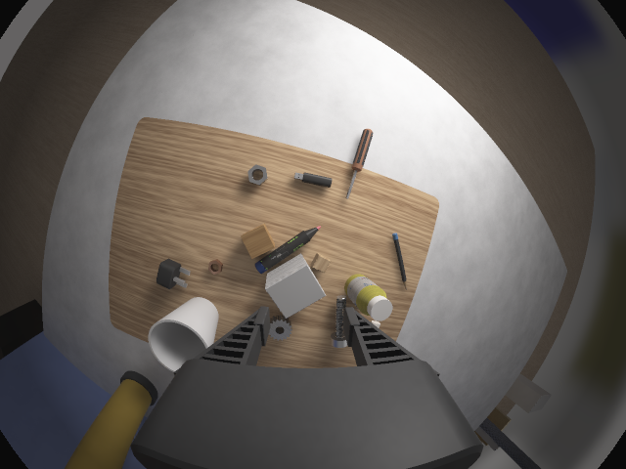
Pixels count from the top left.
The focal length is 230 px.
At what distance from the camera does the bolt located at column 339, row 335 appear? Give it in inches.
I'd say 13.4 in.
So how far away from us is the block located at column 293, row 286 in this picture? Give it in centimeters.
It's about 27.0 cm away.
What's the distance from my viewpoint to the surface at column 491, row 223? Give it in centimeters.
About 39.7 cm.
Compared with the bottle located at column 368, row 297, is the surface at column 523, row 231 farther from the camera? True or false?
true
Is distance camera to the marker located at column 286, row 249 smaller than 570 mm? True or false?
true
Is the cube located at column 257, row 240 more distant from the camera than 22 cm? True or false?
true
